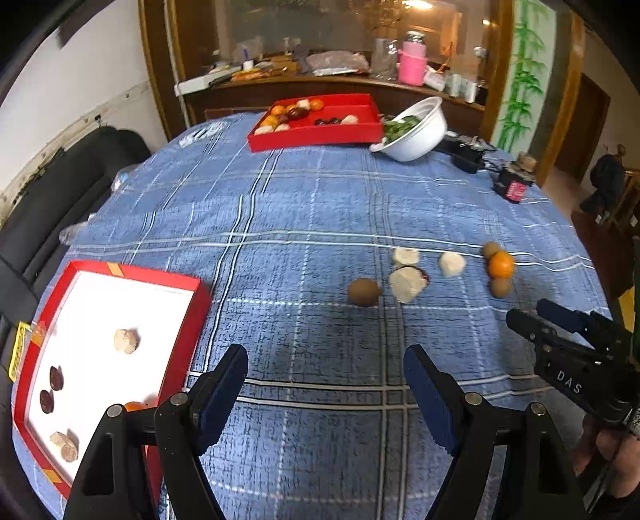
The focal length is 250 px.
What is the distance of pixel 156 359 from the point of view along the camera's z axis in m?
0.170

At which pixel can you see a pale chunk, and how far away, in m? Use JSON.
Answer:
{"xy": [126, 340], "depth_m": 0.163}

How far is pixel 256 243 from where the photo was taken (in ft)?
0.809

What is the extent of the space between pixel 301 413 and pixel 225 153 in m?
0.437

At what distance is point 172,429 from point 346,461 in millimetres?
125

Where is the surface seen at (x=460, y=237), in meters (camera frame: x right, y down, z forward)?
(0.163, -0.054, 0.252)

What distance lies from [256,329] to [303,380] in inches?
2.24

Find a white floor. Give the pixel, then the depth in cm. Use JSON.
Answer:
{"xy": [160, 317], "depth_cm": 19.4}

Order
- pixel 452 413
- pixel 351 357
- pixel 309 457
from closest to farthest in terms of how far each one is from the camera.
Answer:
pixel 452 413
pixel 309 457
pixel 351 357

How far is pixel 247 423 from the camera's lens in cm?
14.8

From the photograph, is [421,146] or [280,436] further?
[421,146]

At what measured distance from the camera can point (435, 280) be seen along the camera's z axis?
21.8cm

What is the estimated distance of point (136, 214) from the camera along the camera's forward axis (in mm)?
295

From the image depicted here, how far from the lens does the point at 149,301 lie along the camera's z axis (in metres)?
0.203

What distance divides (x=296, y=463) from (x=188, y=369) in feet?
0.364

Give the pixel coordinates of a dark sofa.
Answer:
(60,192)

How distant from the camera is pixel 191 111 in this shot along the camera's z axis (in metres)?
0.829

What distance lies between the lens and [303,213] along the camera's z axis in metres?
0.271

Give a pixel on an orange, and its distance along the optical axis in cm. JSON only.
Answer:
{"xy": [501, 265], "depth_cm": 20.0}

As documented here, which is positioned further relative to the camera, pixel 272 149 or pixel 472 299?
pixel 272 149

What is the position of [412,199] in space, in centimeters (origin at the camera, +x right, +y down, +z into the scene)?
(11.6, -10.8, 28.7)
